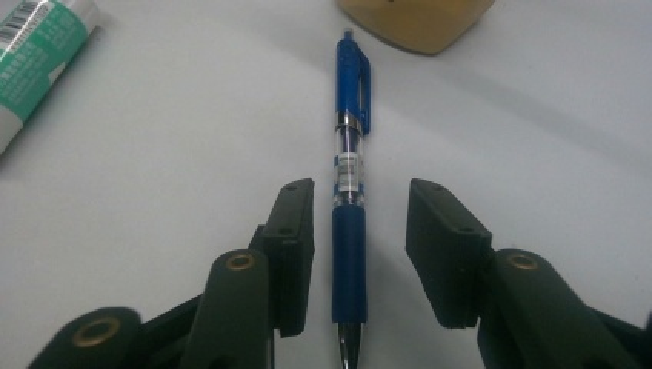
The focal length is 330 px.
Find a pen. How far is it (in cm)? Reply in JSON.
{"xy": [351, 128], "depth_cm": 13.6}
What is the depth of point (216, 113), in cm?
15.2
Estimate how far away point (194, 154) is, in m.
0.141
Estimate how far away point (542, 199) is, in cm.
13.0
